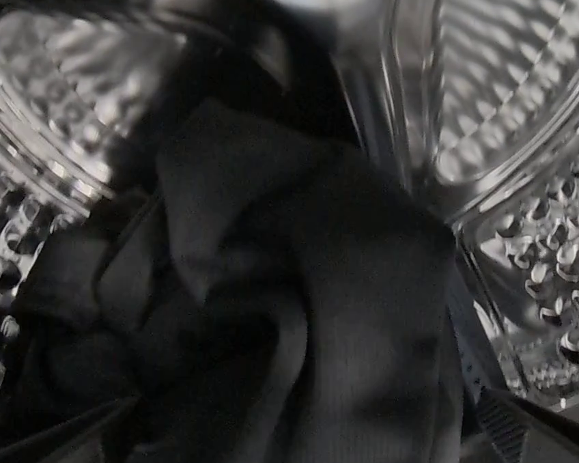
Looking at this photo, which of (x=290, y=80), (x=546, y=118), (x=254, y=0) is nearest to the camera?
(x=254, y=0)

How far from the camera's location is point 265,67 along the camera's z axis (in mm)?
192

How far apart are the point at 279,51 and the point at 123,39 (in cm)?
9.7

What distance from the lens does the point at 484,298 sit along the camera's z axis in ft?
0.836

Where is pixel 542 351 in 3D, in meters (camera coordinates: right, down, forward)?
(0.173, 0.084, 0.204)

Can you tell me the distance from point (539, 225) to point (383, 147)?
144mm

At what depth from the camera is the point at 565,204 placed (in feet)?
0.756

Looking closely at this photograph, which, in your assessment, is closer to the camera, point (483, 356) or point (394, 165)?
point (483, 356)

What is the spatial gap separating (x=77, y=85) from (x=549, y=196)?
366 mm

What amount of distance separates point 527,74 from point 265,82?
0.198 meters

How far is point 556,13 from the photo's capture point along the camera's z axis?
0.610 feet

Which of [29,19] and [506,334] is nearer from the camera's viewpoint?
[29,19]

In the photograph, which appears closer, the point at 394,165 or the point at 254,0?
the point at 254,0

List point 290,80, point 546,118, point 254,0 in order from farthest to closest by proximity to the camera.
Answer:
point 546,118, point 290,80, point 254,0

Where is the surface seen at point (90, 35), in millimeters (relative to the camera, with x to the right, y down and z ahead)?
(-123, -119, 184)

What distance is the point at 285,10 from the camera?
159 millimetres

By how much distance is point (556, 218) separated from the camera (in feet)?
0.766

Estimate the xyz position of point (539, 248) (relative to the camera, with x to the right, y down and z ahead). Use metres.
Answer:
(0.193, 0.015, 0.238)

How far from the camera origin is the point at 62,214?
0.252 meters

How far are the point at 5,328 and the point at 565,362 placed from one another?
35.2cm

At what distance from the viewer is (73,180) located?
26.7 centimetres

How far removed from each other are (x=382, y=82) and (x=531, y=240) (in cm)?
17.4

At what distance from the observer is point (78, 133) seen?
0.245m
